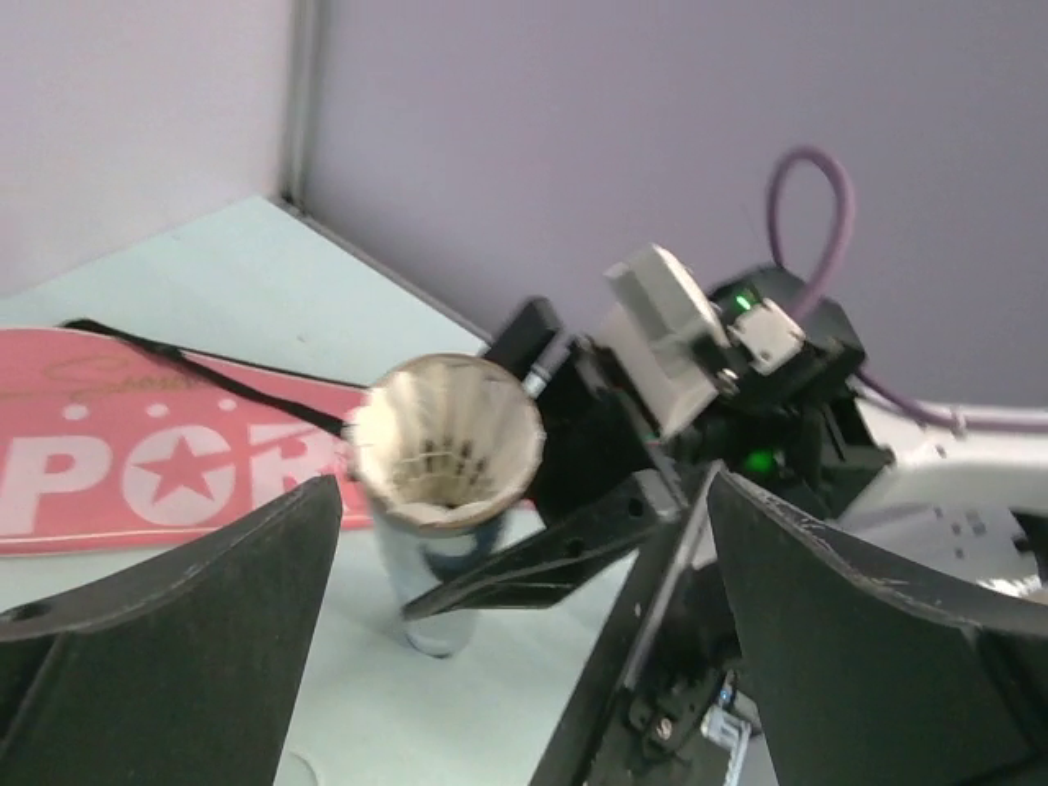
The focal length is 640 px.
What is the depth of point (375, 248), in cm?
95.8
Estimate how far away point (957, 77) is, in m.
0.559
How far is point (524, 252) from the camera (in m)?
0.848
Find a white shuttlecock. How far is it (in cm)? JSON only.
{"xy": [446, 438], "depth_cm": 24.3}
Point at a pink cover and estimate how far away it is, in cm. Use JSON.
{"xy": [125, 451], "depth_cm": 57.7}
